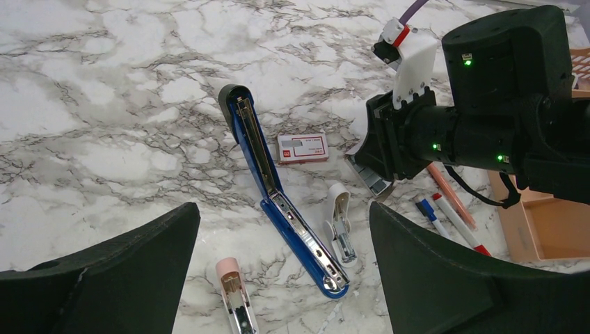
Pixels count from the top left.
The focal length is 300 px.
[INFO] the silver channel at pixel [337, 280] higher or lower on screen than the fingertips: Lower
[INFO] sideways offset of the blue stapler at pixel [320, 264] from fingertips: Right: 3.4cm
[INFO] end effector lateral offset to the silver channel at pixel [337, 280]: Right: 5.4cm
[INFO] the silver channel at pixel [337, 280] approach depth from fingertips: 4.7cm
